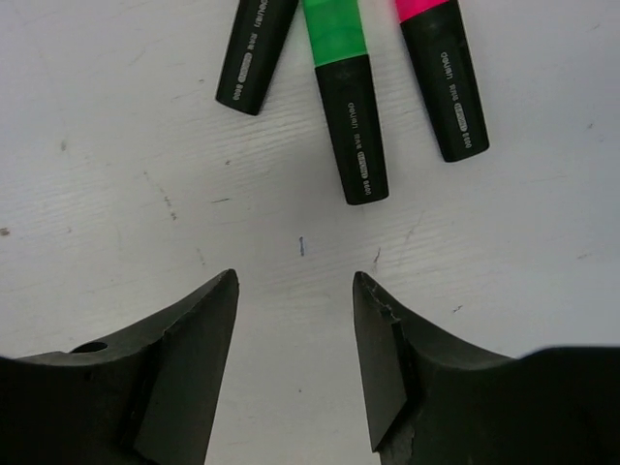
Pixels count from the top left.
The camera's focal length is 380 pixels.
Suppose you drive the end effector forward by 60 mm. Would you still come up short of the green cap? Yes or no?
Yes

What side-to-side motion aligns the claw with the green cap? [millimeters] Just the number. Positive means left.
-17

